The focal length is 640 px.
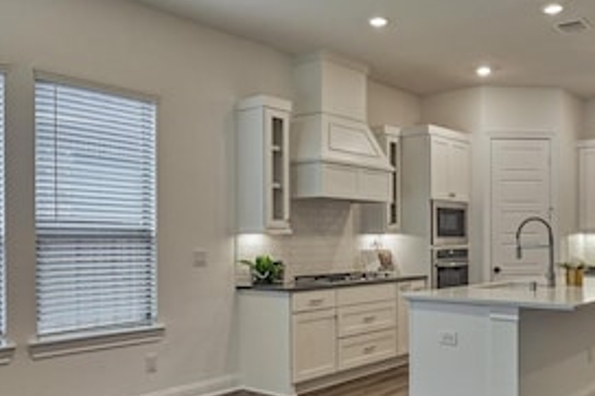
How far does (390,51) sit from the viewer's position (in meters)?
6.05

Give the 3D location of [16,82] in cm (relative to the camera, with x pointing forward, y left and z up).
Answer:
(435, 176, 72)

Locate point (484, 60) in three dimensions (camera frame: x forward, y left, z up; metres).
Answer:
(6.26, -1.87, 1.35)

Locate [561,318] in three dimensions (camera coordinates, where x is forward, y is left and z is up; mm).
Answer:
(4136, -1803, -820)

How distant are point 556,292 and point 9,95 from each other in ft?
12.5

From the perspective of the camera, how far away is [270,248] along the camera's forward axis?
580 cm

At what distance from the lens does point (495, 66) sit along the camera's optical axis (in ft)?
21.2

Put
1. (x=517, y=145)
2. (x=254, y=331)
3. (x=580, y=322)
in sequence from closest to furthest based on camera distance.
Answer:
(x=580, y=322) < (x=254, y=331) < (x=517, y=145)

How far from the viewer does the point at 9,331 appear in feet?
13.8

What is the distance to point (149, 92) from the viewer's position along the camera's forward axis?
505 centimetres

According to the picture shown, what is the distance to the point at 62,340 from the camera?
440cm

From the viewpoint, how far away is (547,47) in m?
5.76

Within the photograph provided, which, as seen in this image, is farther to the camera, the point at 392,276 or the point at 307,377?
the point at 392,276

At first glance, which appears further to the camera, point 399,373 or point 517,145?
point 517,145

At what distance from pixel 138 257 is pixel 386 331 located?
7.94 ft

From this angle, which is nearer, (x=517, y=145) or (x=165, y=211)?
(x=165, y=211)

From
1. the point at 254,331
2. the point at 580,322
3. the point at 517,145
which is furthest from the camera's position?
the point at 517,145

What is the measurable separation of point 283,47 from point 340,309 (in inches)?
96.1

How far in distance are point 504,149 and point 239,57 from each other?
3.29 metres

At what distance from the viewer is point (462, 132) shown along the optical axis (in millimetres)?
7369

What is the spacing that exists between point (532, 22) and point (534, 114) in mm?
2304

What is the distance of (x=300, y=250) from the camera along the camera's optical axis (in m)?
6.15

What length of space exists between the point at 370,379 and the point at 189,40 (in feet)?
10.9
